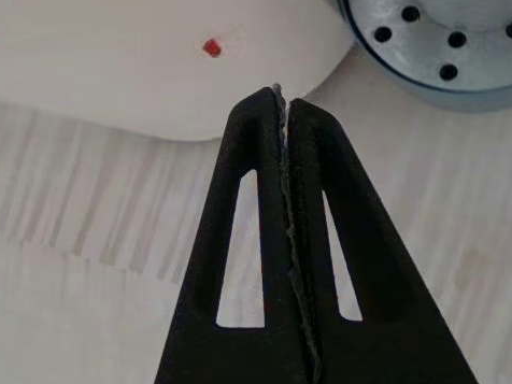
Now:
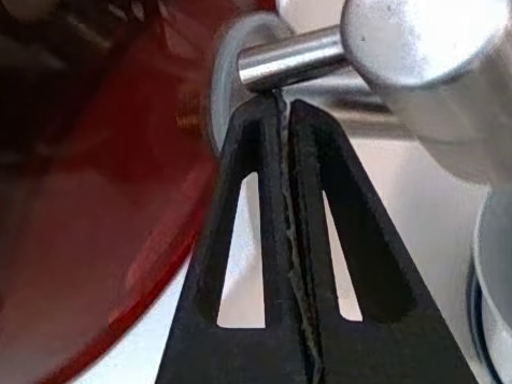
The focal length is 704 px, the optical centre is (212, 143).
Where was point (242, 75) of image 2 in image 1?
out of view
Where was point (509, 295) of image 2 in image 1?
out of view
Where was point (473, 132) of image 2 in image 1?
out of view
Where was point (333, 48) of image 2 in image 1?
out of view
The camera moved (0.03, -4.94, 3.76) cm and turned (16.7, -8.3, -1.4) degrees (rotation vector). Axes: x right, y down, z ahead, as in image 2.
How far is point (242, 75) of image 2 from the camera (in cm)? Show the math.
Match in image 1: out of view, so can't triangulate
Depth ≈ 12.5 cm
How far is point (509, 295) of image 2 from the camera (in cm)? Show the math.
Match in image 1: out of view, so can't triangulate
Depth ≈ 19.7 cm
